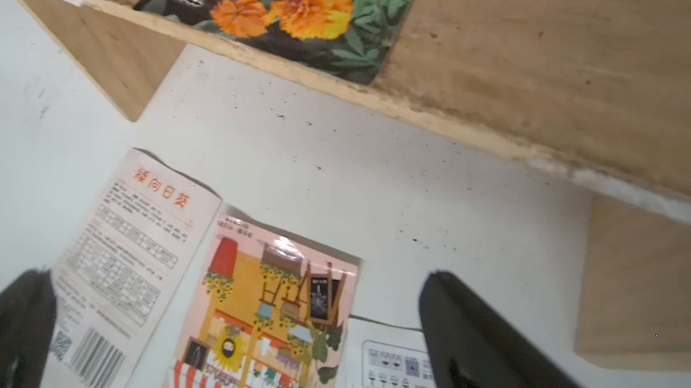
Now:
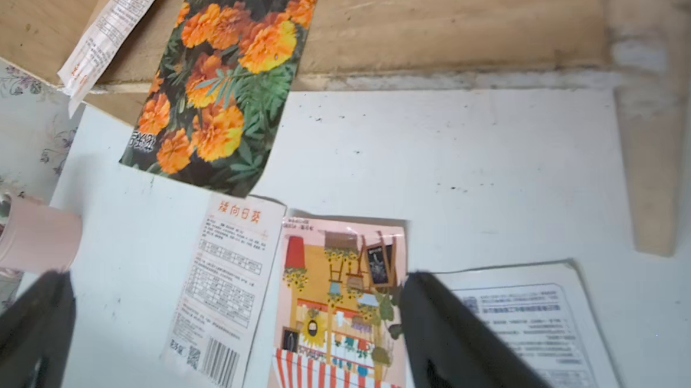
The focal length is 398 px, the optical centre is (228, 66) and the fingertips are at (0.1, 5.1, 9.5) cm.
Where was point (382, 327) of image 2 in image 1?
[311, 367]
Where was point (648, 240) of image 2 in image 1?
[593, 349]
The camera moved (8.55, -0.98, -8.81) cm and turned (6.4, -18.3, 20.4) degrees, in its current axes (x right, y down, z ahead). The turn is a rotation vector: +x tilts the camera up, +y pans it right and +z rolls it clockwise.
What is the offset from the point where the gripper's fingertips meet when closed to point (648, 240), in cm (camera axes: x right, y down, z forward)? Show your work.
Same point in image 1: (593, 349)
Lens distortion: small
Corrected for the turn = (593, 349) rotated by (-6.4, 18.3, -20.4) degrees = (1195, 337)
Disparity in x = 1195 - 648 = 547 px
Pixels from centre = 1195 - 228 = 967 px
Depth = (focal length · move right - pixels from centre · move ahead) / disparity = (398 · 8.55 - 967 · (-8.81)) / 547 = (3402.9 - (-8519.27)) / 547 = 11922.17 / 547 = 21.8 cm
Right of the camera ≈ 23.1 cm
Down from the camera ≈ 8.9 cm
From the fingertips = (right, down, depth) - fingertips = (23.1, 8.9, 21.8) - (0.1, 5.1, 9.5) = (23.0, 3.8, 12.3) cm
Is that point where the fingertips would close? no
